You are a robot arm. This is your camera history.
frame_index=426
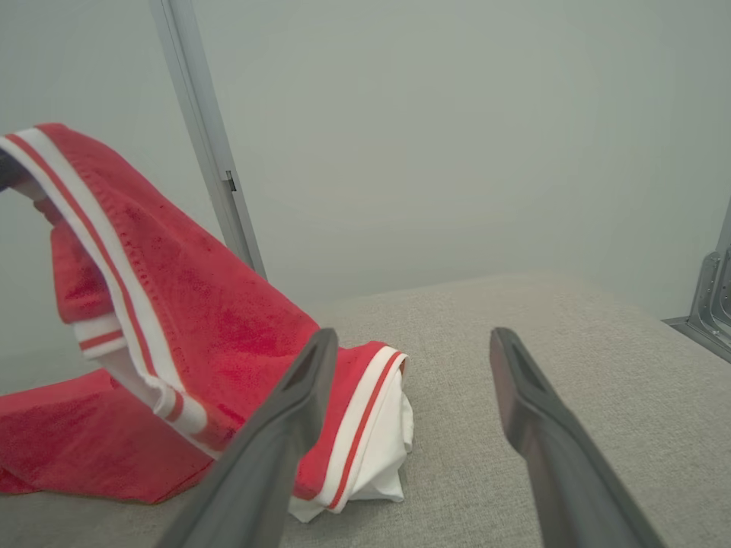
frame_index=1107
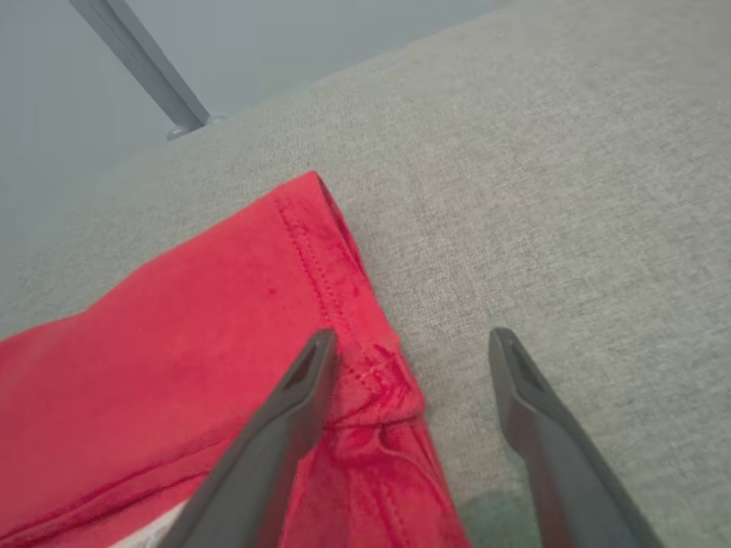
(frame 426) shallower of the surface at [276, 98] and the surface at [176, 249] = The surface at [176, 249].
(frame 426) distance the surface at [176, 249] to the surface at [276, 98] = 53.8 centimetres.
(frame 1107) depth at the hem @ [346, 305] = 11.9 centimetres.
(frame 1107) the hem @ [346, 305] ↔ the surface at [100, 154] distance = 63.2 centimetres.
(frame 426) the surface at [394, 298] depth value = 44.7 centimetres.
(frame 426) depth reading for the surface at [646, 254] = 73.2 centimetres.
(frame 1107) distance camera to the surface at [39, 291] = 20.0 centimetres.
